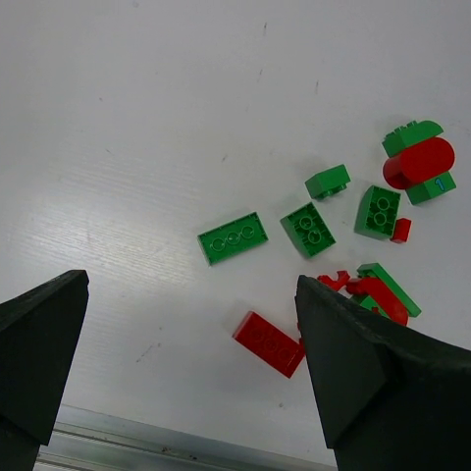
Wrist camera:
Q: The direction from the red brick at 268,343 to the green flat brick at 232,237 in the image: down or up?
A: up
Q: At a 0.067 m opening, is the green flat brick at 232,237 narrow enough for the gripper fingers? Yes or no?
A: yes
